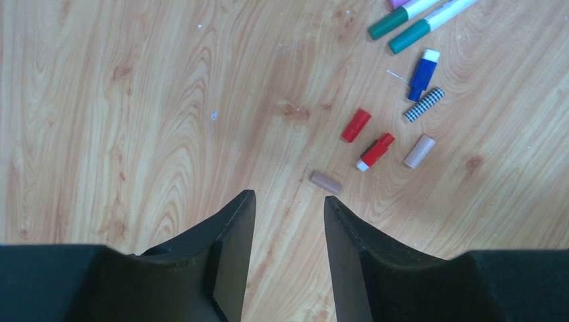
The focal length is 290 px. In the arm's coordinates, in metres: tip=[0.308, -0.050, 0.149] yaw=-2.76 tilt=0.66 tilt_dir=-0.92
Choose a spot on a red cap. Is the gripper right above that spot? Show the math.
Red cap: pixel (362, 117)
Going straight down, the gripper lands at: (318, 149)
Gap right in the image ~ 0.038 m
Gap up in the image ~ 0.033 m
Image right, in the arm's axes = (cos(yaw), sin(yaw)) = (cos(-2.76), sin(-2.76)) = (-0.928, -0.372)
Image up, in the arm's axes = (-sin(yaw), cos(yaw)) = (0.372, -0.928)
Move = gap right * image right + gap up * image up = 0.038 * (-0.928, -0.372) + 0.033 * (0.372, -0.928) = (-0.023, -0.045) m
Goal = tip + move = (0.308, -0.050) + (-0.023, -0.045) = (0.285, -0.095) m
Distance to move = sqrt((-0.023)**2 + (-0.045)**2) = 0.051 m
Lined up (within 0.02 m)? 0.051 >= 0.02, so no
